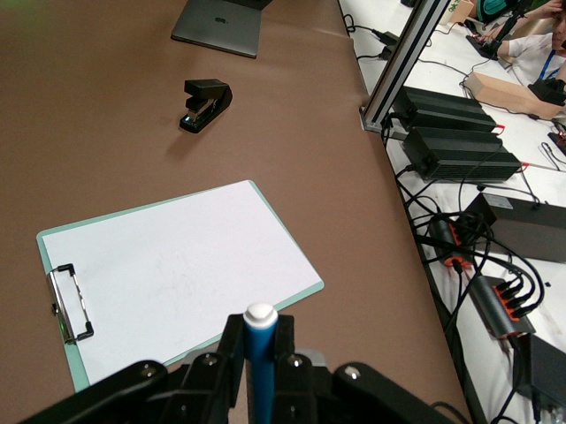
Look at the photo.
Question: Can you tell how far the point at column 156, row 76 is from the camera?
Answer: About 27.8 inches

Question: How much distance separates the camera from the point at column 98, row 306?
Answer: About 15.0 inches

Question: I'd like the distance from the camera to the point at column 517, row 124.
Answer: About 41.5 inches

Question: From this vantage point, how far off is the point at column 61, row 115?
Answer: About 22.2 inches

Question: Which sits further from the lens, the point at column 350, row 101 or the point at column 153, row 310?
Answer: The point at column 350, row 101

